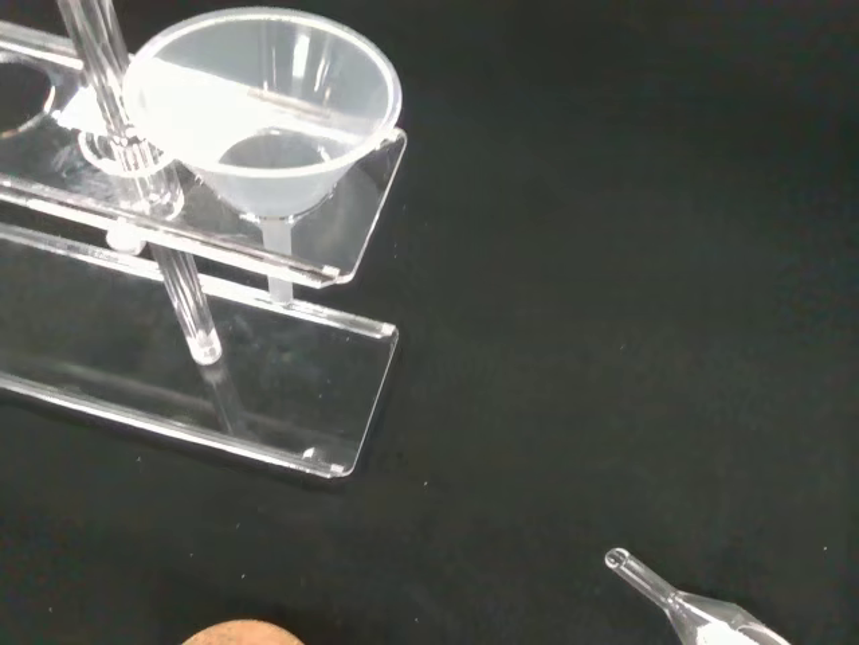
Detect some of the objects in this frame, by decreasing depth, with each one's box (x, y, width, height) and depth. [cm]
- clear acrylic rack: [0, 22, 407, 456]; 46.6 cm
- clear plastic funnel: [125, 8, 276, 215]; 30.6 cm
- clear glass tube: [58, 0, 163, 364]; 27.7 cm

